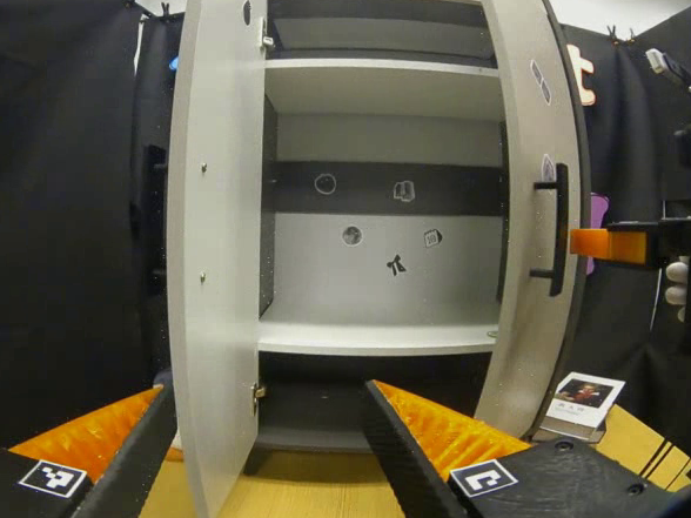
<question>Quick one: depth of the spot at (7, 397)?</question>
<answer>57.2 cm</answer>
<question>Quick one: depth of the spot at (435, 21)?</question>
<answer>52.9 cm</answer>
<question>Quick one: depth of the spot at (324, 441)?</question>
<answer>54.4 cm</answer>
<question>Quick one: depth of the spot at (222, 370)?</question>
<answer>34.5 cm</answer>
